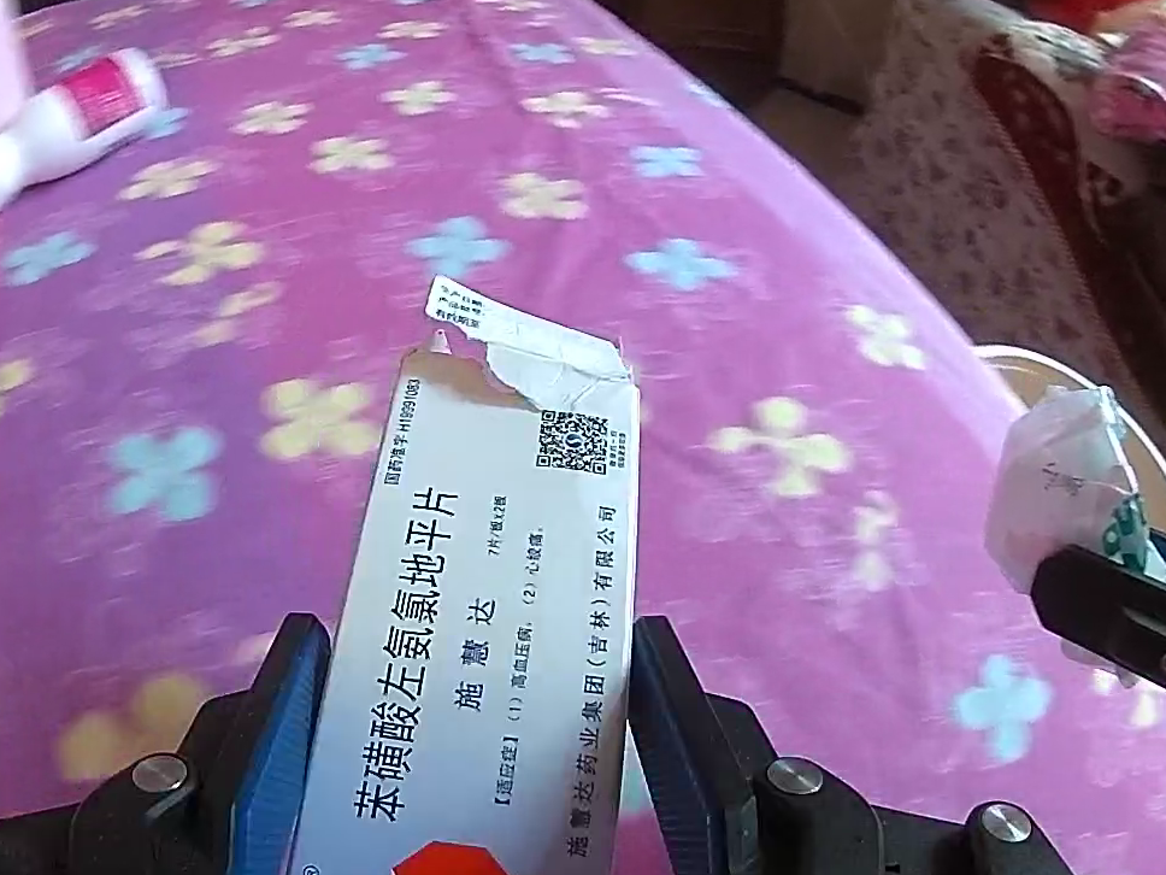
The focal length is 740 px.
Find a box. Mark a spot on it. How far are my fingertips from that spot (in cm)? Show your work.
Where the fingertips would meet: pixel (474, 652), depth ~ 13.1 cm
Box: pixel (448, 870), depth ~ 9.1 cm
Forward = object depth - fingertip depth = 9.1 - 13.1 = -4.0 cm
Right of the fingertips ~ -0.3 cm
Down from the fingertips ~ 2.2 cm
Distance = sqrt(forward**2 + right**2 + down**2) = sqrt((-4.0)**2 + (-0.3)**2 + 2.2**2) = 4.6 cm
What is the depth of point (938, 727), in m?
0.181
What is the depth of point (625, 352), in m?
0.265
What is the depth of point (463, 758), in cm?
10.1
